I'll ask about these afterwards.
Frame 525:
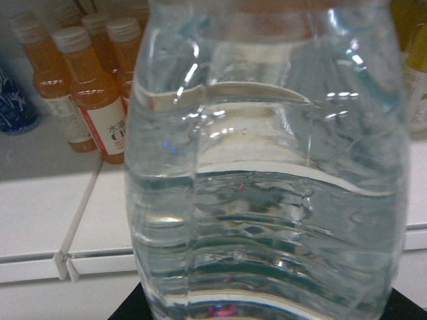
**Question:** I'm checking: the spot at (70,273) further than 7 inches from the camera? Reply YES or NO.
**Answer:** YES

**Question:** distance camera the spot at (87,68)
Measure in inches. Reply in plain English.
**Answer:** 14.5 inches, roughly.

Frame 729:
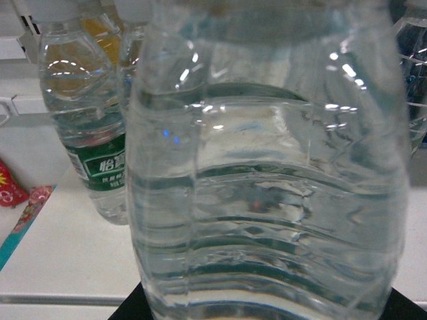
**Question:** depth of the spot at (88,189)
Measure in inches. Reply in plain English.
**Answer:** 10.6 inches, roughly.

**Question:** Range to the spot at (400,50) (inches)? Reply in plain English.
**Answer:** Its depth is about 7.7 inches.

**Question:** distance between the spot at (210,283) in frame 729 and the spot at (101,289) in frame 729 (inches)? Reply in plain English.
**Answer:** They're about 8.4 inches apart.

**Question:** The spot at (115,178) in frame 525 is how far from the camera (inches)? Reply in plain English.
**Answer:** Roughly 16.8 inches from the viewpoint.

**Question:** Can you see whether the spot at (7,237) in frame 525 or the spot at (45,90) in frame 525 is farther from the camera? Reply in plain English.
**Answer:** Probably the spot at (45,90) in frame 525.

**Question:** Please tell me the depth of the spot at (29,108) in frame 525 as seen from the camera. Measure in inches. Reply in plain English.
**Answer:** Maybe 21.7 inches.

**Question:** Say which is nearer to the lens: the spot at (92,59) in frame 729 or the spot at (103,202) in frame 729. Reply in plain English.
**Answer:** The spot at (92,59) in frame 729, I think.

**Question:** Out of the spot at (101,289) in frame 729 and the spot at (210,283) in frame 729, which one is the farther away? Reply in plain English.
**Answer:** The spot at (101,289) in frame 729 is further away.

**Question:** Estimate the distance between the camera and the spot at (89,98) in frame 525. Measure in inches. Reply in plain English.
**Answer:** Close to 14.7 inches.

